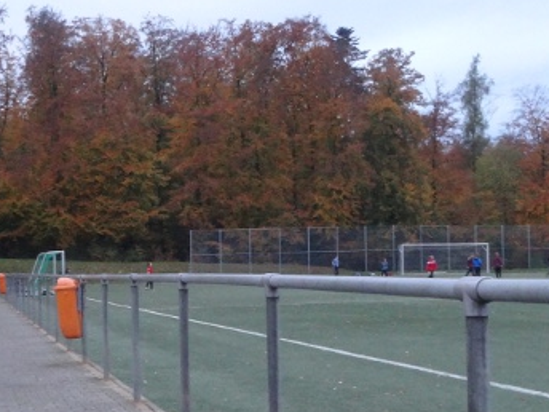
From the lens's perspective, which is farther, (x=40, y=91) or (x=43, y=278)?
(x=40, y=91)

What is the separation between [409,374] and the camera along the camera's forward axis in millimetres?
8723

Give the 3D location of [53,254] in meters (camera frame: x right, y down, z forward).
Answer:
(-6.75, 1.48, 28.84)

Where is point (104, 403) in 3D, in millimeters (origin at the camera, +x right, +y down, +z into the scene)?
(-1570, 1820, 8683)

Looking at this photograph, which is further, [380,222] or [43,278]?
[380,222]

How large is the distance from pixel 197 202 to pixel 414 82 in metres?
17.0

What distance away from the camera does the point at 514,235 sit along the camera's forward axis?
50.7 meters

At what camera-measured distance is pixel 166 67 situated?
6601 centimetres

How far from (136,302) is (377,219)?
5451 cm

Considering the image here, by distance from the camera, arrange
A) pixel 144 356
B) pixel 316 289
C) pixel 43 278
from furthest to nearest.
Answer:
pixel 43 278 > pixel 144 356 > pixel 316 289

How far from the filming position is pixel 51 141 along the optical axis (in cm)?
6133

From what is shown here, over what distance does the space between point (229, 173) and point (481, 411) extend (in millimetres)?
57801

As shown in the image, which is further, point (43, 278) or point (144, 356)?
point (43, 278)

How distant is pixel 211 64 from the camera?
62255 mm

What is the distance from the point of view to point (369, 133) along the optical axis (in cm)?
6238

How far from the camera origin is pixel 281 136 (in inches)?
2415

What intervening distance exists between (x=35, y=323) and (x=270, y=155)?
4173cm

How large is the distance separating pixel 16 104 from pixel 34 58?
3.95 metres

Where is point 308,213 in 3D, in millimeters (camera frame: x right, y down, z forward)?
(2111, 484, 61252)

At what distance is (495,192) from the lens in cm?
6473

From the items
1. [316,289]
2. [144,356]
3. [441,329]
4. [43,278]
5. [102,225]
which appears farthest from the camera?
[102,225]

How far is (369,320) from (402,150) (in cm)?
4979

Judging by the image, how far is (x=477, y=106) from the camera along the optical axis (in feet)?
239
